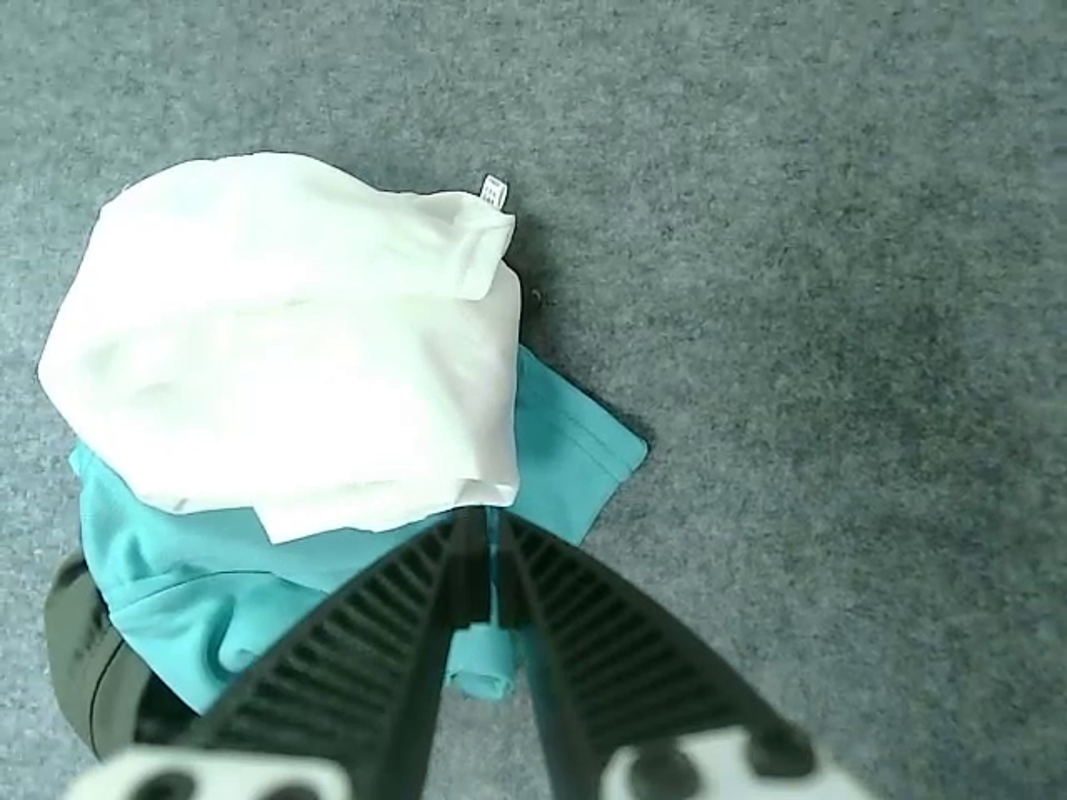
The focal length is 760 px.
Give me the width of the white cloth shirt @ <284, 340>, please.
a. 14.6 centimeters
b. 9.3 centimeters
a
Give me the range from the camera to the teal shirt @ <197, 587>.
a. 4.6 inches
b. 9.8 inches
b
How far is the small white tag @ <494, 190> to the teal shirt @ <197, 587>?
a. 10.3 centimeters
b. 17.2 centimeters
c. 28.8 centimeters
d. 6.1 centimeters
b
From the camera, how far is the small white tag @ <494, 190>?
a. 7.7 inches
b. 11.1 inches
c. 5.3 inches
b
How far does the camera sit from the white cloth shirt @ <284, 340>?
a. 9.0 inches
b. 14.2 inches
a
